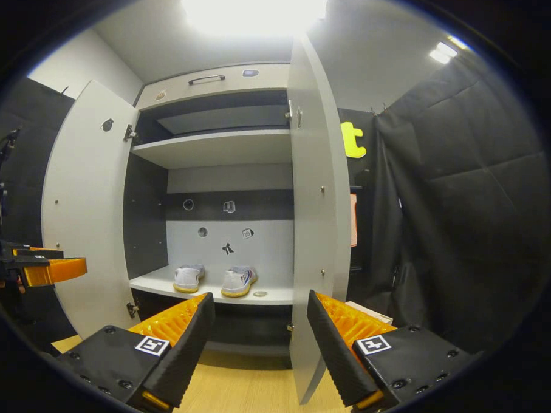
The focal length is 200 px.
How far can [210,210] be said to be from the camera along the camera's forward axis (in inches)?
26.46

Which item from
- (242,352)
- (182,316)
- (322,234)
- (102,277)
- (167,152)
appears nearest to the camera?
(182,316)

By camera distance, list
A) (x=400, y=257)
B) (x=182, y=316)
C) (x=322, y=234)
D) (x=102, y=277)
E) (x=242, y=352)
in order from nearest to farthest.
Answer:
1. (x=182, y=316)
2. (x=322, y=234)
3. (x=102, y=277)
4. (x=242, y=352)
5. (x=400, y=257)

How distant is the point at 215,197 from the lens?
67.7 centimetres

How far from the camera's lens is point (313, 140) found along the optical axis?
22.7cm

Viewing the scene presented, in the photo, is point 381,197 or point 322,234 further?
point 381,197

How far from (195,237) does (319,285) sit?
0.58 m

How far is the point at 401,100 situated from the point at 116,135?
4.127ft

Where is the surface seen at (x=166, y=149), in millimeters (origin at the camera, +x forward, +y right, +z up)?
(476, -313, 192)

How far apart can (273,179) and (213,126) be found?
0.32 m

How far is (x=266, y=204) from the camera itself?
0.68 metres

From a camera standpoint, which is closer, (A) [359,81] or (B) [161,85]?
(B) [161,85]

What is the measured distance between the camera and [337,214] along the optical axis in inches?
6.05

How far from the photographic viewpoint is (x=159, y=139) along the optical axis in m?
0.56

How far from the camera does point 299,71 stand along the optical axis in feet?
0.85

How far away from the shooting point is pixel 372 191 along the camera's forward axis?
984mm

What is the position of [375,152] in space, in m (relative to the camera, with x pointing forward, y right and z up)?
(1.015, 0.607, 0.374)

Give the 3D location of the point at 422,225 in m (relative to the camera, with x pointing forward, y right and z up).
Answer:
(0.708, 0.689, -0.087)

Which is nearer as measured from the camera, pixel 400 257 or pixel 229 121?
pixel 229 121

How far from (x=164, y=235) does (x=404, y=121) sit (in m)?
1.28

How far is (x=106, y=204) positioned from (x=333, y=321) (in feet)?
1.67

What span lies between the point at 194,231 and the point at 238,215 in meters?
0.18

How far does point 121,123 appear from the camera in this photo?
0.35m
